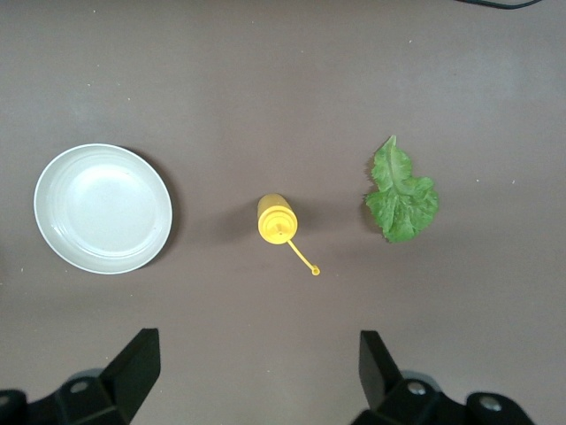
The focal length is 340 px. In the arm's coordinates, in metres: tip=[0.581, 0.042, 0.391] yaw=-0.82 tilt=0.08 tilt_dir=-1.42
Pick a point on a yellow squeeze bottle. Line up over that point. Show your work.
Yellow squeeze bottle: at (278, 223)
Where the gripper would land: (260, 230)
Gap right in the picture ≈ 0.021 m
Gap up in the picture ≈ 0.009 m
Picture right, in the arm's axes = (cos(yaw), sin(yaw)) = (cos(-0.82), sin(-0.82)) = (0.682, -0.731)
Picture up, in the arm's axes = (-sin(yaw), cos(yaw)) = (0.731, 0.682)
Move = gap right * picture right + gap up * picture up = 0.021 * (0.682, -0.731) + 0.009 * (0.731, 0.682) = (0.021, -0.009) m
New position = tip + move = (0.581, 0.042) + (0.021, -0.009) = (0.602, 0.033) m
Distance to move = sqrt(0.021^2 + (-0.009)^2) = 0.023 m
Lined up before moving (within 0.02 m)? 0.023 >= 0.02, so no
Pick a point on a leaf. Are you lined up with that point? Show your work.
Leaf: at (403, 207)
Where the gripper would land: (260, 230)
Gap right in the picture ≈ 0.233 m
Gap up in the picture ≈ 0.004 m
Picture right, in the arm's axes = (cos(yaw), sin(yaw)) = (cos(-0.82), sin(-0.82)) = (0.682, -0.731)
Picture up, in the arm's axes = (-sin(yaw), cos(yaw)) = (0.731, 0.682)
Move = gap right * picture right + gap up * picture up = 0.233 * (0.682, -0.731) + 0.004 * (0.731, 0.682) = (0.162, -0.168) m
New position = tip + move = (0.581, 0.042) + (0.162, -0.168) = (0.743, -0.126) m
Distance to move = sqrt(0.162^2 + (-0.168)^2) = 0.233 m
Lined up (within 0.02 m)? 0.233 >= 0.02, so no
